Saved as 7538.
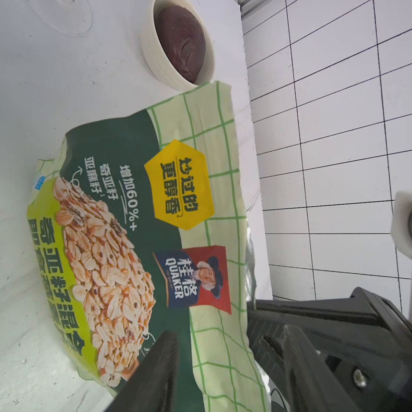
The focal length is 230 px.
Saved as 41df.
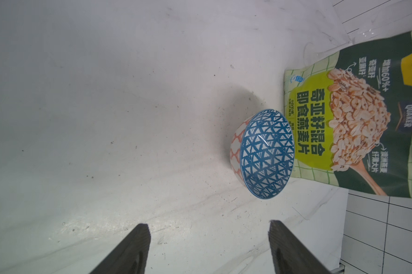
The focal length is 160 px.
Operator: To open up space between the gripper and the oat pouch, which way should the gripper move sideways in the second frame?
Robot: left
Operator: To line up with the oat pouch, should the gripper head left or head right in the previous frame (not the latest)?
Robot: left
